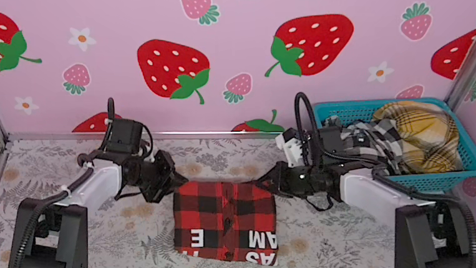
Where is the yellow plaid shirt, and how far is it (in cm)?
(430, 137), 108.6 cm
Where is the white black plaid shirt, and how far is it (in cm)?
(377, 140), 110.0 cm
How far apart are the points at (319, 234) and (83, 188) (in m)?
0.585
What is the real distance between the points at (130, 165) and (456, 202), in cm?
52.1
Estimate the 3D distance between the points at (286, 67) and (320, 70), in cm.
8.5
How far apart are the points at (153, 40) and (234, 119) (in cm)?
31.4
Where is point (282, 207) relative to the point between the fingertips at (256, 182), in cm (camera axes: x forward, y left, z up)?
5.4, -7.1, -5.8
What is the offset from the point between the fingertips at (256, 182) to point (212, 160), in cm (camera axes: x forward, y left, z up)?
14.7, 9.3, 5.6
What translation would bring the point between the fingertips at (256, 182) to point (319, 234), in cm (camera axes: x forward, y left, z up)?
0.6, -14.6, -11.8
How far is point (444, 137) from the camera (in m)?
1.092
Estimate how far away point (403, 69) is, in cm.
111.7
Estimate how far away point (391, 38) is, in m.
1.054
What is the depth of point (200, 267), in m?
0.988
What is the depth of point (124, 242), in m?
1.027
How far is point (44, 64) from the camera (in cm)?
110.2
